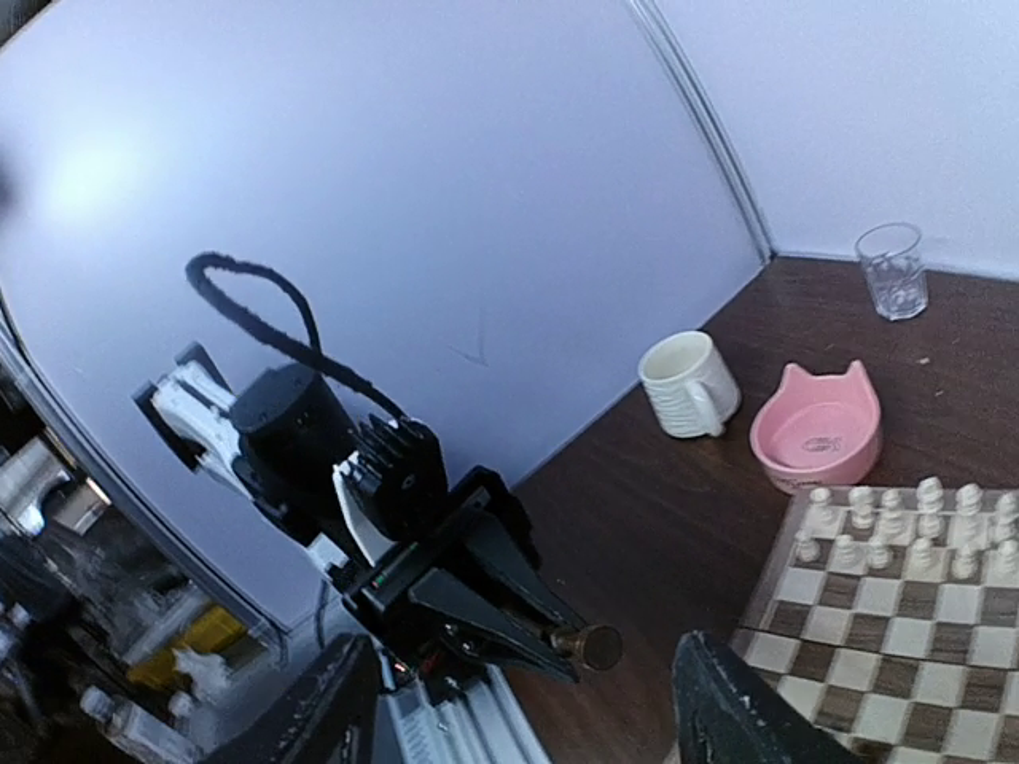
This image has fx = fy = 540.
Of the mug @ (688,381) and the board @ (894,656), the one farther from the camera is the mug.
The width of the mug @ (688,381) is nine centimetres.
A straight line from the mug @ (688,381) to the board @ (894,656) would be thirty-four centimetres long.
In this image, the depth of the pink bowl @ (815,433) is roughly forty-seven centimetres.
